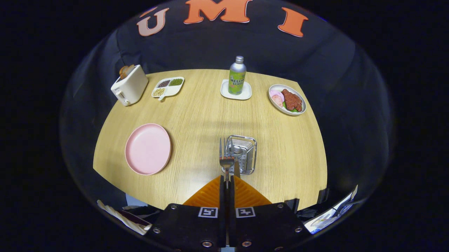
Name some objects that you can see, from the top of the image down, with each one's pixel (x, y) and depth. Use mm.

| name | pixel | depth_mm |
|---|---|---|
| green soda bottle | [238, 70] | 339 |
| white divided tray | [169, 91] | 457 |
| white bowl | [246, 93] | 470 |
| brown meat | [292, 101] | 428 |
| pink plate | [148, 148] | 330 |

